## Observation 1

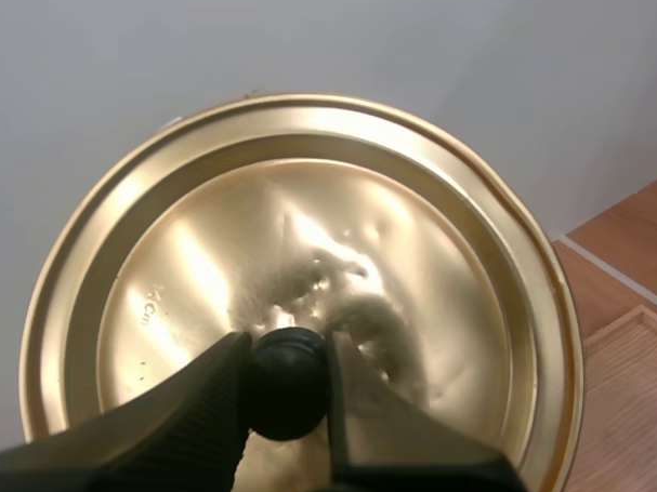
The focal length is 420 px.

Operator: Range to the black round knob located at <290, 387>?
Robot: 11.5 cm
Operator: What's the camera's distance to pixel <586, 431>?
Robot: 43.9 cm
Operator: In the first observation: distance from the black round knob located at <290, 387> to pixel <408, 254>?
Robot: 5.9 cm
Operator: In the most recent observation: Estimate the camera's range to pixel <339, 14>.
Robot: 32.4 cm
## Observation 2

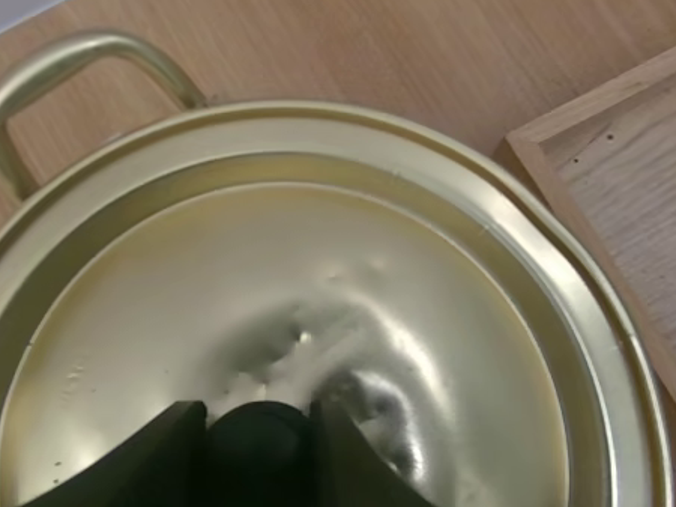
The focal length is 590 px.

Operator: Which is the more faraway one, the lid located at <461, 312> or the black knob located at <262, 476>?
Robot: The lid
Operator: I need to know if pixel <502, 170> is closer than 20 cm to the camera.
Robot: Yes
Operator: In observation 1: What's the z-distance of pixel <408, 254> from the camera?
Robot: 14.2 cm
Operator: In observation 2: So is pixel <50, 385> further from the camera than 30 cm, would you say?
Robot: No
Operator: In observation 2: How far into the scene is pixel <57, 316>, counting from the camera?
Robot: 14.2 cm
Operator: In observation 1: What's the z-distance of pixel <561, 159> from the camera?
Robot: 52.8 cm
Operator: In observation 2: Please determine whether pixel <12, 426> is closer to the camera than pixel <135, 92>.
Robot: Yes
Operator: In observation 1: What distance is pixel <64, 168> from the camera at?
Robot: 30.5 cm
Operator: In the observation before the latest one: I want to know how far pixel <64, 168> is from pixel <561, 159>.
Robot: 53.9 cm
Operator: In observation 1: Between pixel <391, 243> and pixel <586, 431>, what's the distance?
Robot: 43.6 cm
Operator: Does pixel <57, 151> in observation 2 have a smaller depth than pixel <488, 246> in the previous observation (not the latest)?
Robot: No
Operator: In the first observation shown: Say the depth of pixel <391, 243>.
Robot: 14.3 cm
